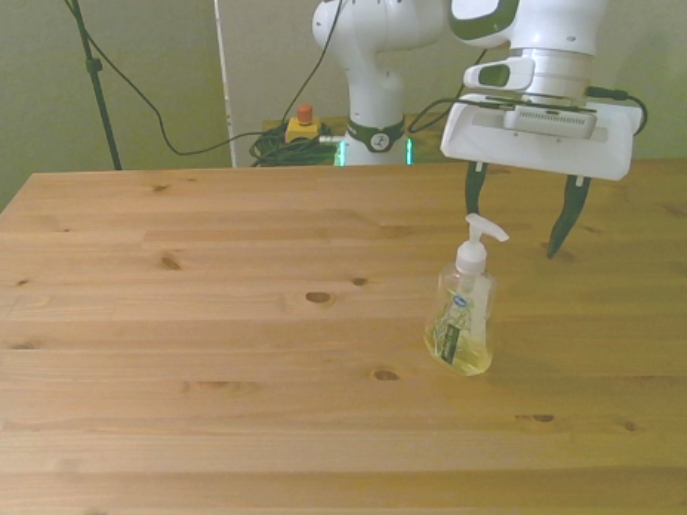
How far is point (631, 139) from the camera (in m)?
0.604
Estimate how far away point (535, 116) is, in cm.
62.6
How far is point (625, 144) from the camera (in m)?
0.606
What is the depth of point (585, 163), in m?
0.618
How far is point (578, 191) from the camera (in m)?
0.632
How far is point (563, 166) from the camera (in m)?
0.625
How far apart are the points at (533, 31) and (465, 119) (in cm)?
11.0
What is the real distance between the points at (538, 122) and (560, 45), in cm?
8.3
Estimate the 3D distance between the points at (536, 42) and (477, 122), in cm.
9.9
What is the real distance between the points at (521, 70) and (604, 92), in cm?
9.6
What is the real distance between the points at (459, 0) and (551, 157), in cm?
20.6
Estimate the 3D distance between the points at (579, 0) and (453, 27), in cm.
14.1
